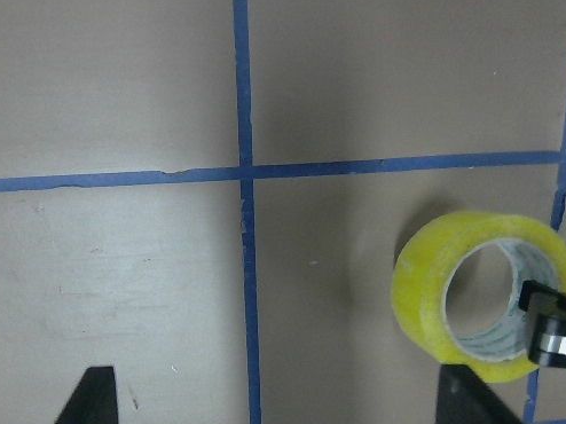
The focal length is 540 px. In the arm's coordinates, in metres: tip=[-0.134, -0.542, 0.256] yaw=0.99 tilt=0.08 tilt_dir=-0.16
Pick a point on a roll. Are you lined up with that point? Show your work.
Roll: at (540, 256)
Going straight down, the gripper lands at: (248, 205)
Gap right in the image ≈ 0.188 m
Gap up in the image ≈ -0.025 m
Image right, in the arm's axes = (cos(yaw), sin(yaw)) = (cos(0.99), sin(0.99)) = (0.549, 0.836)
Image up, in the arm's axes = (-sin(yaw), cos(yaw)) = (-0.836, 0.549)
Move = gap right × image right + gap up × image up = 0.188 × (0.549, 0.836) + (-0.025) × (-0.836, 0.549) = (0.124, 0.143) m
New position = tip + move = (-0.134, -0.542) + (0.124, 0.143) = (-0.010, -0.399) m
Length of the move = √(0.124² + 0.143²) = 0.189 m
Lined up (within 0.02 m)? 0.189 ≥ 0.02, so no
